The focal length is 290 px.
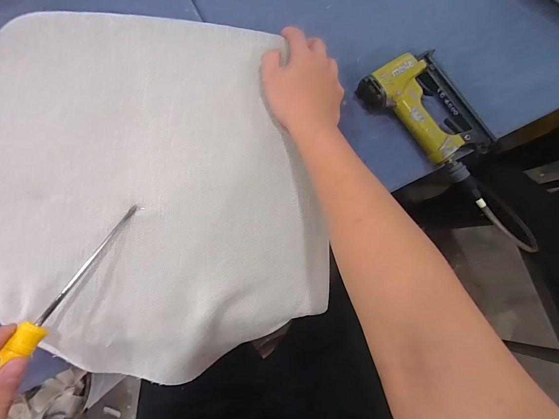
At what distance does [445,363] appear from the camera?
0.608 feet

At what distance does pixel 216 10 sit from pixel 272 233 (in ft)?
1.325

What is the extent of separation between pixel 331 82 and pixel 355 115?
0.100 m

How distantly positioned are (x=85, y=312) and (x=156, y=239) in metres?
0.102

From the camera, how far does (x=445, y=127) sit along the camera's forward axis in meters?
0.478

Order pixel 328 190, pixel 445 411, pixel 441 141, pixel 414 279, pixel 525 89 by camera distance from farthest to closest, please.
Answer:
pixel 525 89, pixel 441 141, pixel 328 190, pixel 414 279, pixel 445 411

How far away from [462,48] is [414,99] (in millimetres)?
167

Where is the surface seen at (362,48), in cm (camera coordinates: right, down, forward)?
(14.1, -27.3, 50.0)

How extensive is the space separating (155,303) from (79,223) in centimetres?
12.6

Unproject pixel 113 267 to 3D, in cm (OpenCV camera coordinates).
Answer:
(-18.6, 6.4, 33.0)

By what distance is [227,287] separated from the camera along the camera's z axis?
0.337 m

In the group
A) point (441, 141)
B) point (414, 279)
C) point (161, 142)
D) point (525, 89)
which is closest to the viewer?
point (414, 279)

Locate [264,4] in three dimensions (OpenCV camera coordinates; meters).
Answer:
(-0.026, -0.354, 0.508)

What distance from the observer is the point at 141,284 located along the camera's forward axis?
1.074 feet

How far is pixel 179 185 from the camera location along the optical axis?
1.163 ft

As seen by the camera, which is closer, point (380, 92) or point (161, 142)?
point (161, 142)

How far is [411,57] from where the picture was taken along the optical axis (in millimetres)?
458

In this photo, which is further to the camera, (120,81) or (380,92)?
(380,92)

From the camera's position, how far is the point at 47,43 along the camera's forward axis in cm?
38.6

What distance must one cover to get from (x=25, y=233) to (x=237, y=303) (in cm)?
24.9

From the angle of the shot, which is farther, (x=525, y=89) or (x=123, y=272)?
(x=525, y=89)

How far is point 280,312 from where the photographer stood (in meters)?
0.351

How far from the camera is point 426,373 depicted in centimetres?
19.2
